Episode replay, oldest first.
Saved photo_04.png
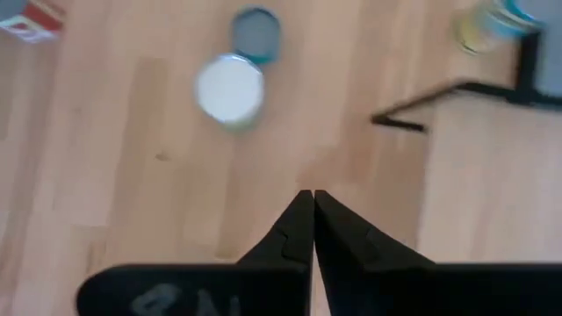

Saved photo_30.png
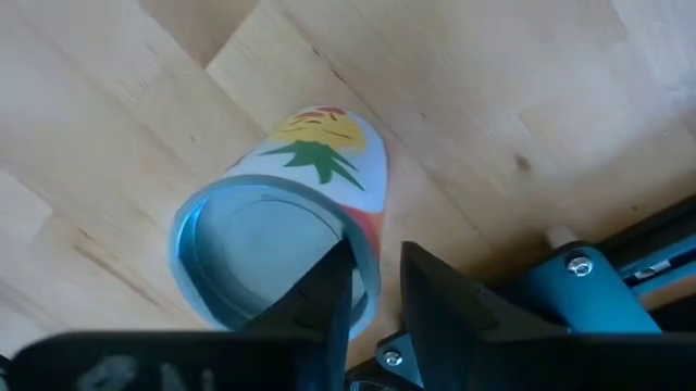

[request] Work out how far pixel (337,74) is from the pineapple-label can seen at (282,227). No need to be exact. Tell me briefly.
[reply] Approximately 82 millimetres.
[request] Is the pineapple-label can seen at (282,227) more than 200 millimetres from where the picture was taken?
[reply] No.
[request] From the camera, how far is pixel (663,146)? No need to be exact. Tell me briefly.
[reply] Estimated at 150 millimetres.
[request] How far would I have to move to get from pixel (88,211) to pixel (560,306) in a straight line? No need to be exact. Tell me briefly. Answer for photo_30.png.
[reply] Best guess: 266 millimetres.
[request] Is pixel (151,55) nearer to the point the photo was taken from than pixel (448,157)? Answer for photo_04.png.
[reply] No.
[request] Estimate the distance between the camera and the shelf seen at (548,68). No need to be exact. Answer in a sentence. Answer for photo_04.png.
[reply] The shelf seen at (548,68) sits about 401 millimetres away.
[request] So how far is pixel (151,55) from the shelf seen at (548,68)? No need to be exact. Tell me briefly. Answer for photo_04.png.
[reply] Best guess: 550 millimetres.
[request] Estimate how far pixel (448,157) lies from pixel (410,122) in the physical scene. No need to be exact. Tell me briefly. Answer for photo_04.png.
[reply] Somewhere around 160 millimetres.
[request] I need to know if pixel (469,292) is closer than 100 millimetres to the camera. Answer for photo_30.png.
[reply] Yes.
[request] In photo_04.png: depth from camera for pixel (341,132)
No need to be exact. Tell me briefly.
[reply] Somewhere near 390 millimetres.
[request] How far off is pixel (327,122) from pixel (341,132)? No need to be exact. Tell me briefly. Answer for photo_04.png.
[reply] About 22 millimetres apart.
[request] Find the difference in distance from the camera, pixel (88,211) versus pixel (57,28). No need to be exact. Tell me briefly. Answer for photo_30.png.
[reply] by 49 millimetres
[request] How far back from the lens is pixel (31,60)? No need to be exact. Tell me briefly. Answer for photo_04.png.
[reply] Approximately 358 millimetres.
